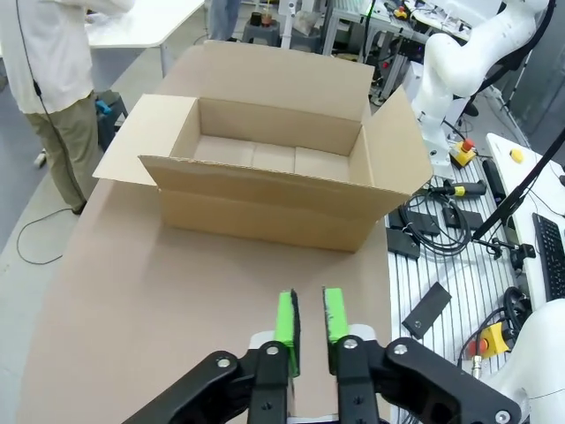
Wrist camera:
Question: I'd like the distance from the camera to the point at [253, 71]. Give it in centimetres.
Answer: 58.5

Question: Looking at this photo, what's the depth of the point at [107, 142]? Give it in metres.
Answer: 1.547

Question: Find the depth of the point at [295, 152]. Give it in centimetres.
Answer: 70.6

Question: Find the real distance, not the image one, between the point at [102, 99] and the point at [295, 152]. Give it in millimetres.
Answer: 1338

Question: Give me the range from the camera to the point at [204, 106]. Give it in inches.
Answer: 24.9

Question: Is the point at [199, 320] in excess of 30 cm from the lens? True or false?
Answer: True.

